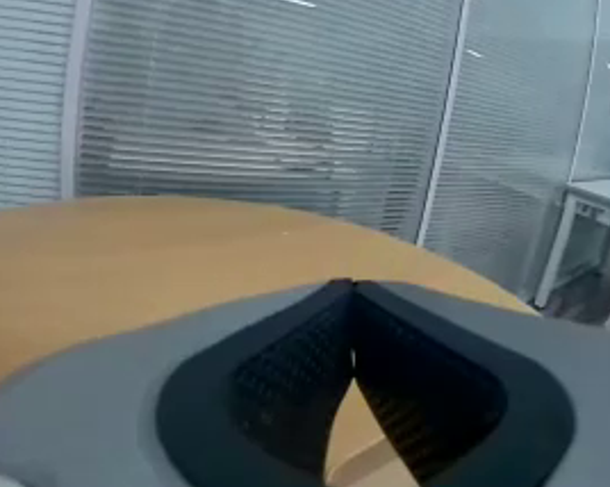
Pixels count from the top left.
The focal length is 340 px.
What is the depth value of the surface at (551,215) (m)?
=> 1.69
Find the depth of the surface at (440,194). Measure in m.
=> 1.23
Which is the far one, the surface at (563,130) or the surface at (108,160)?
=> surface at (563,130)
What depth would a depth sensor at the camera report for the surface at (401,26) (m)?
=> 0.86
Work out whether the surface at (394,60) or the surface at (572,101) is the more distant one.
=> surface at (572,101)
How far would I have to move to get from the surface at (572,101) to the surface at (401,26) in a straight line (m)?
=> 1.23
